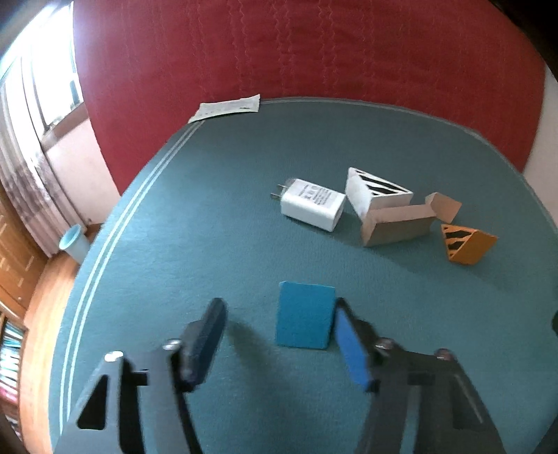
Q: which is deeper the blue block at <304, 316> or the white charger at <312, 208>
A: white charger
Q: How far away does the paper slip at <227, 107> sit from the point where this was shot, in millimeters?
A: 367
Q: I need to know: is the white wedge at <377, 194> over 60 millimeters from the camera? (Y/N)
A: Y.
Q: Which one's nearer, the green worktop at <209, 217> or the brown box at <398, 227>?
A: brown box
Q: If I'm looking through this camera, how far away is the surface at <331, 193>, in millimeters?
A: 155
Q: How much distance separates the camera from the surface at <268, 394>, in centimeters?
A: 9.5
